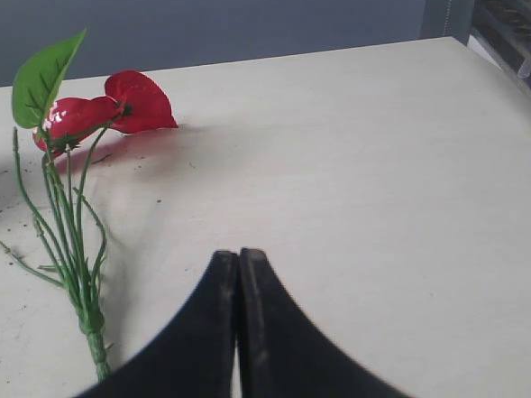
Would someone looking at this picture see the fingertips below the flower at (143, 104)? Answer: Yep.
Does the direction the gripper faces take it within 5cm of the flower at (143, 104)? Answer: nope
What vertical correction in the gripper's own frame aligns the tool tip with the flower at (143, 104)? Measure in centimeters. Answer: The gripper should go 3.8cm down.
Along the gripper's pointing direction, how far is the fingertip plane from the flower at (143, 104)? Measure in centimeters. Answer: Estimated 37.9cm.
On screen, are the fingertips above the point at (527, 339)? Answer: Yep.
